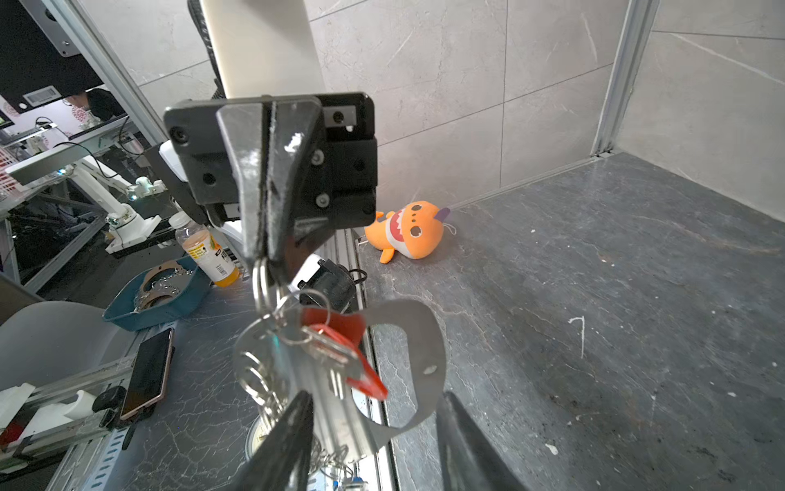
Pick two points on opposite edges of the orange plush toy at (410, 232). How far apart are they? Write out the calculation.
True size ≈ 10.5 cm
Opposite edges: (404, 208), (417, 258)
Size in the image = √((417 - 404)² + (258 - 208)²) = 52 px
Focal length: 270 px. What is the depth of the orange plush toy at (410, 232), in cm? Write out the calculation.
Depth = focal length × true size / size in the image = 270 × 10.5 / 52 = 54.5 cm
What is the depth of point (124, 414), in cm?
49.4
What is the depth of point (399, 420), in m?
0.398
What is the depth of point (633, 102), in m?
0.666
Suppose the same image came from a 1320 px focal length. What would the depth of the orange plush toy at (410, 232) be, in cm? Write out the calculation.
Depth = focal length × true size / size in the image = 1320 × 10.5 / 52 = 266.5 cm
